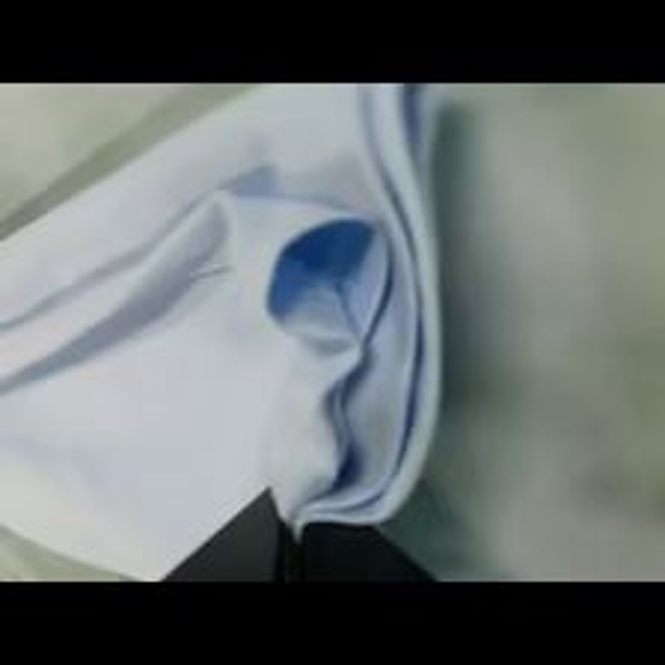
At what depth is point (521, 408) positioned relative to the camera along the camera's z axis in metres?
0.152

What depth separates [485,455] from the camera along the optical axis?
0.166 m

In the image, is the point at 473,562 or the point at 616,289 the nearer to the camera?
the point at 616,289

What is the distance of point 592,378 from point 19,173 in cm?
20.7

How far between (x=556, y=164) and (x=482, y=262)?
0.025 meters

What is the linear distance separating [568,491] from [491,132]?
8.0 cm

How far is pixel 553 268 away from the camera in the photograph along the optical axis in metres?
0.133

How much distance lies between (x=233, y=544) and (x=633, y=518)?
0.280 feet

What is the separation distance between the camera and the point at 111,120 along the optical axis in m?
0.202

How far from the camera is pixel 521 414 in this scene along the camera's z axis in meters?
0.153

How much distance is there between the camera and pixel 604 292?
0.128 metres

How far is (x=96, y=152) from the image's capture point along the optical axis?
0.701 ft

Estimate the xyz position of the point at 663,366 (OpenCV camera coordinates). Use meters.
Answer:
(0.069, -0.001, 0.127)

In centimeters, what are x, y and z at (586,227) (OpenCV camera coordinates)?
(5.5, -2.6, 12.5)

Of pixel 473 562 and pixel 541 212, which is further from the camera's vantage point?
pixel 473 562

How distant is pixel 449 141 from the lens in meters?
0.136

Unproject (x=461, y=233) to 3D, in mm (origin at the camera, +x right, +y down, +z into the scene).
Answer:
(36, -29, 143)

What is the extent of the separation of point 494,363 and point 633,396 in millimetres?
29

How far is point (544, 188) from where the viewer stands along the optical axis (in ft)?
0.417

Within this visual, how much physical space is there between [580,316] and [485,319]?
0.021m
